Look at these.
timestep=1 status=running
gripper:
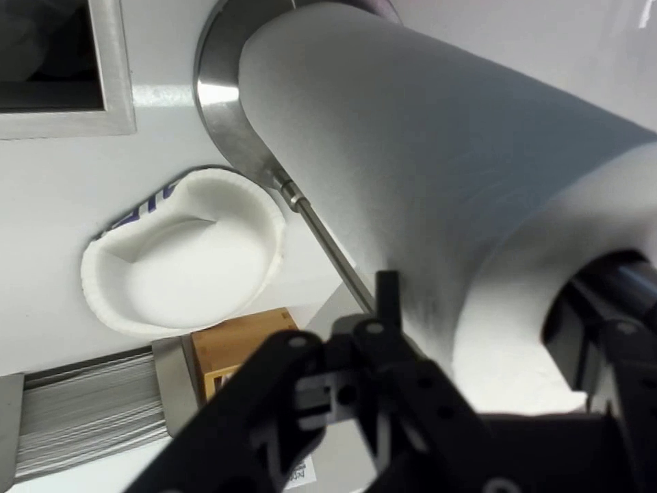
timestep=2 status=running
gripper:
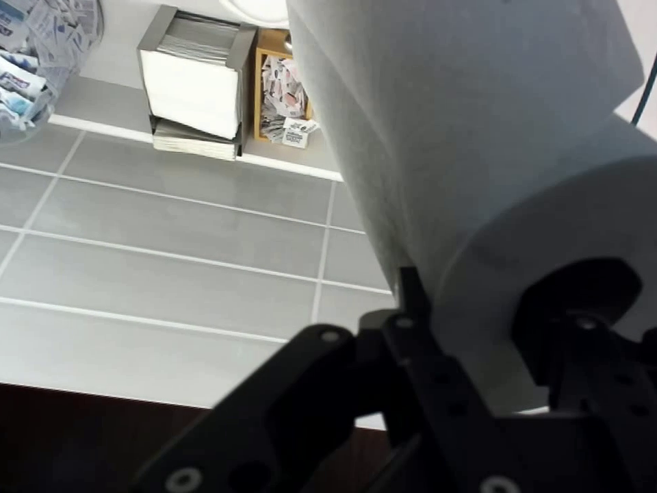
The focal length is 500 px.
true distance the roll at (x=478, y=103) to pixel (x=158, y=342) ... 60.8cm.
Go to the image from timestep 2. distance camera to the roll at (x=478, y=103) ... 13.1cm.
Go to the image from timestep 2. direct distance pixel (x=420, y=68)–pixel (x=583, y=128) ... 4.9cm.
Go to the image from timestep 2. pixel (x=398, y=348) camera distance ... 11.5cm.
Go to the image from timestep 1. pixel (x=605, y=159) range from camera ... 12.2cm.
